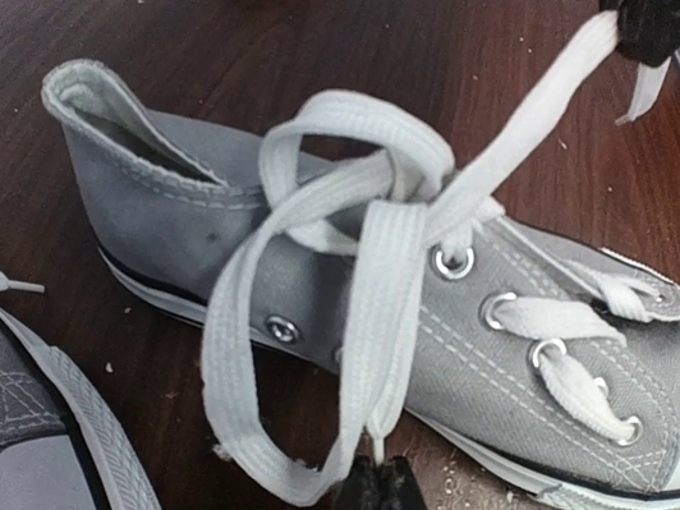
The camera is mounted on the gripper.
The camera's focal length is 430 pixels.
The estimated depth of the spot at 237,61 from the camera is 8 inches.
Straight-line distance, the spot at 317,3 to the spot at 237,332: 9 inches.
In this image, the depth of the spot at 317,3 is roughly 9 inches.
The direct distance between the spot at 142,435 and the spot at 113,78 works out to 4 inches.
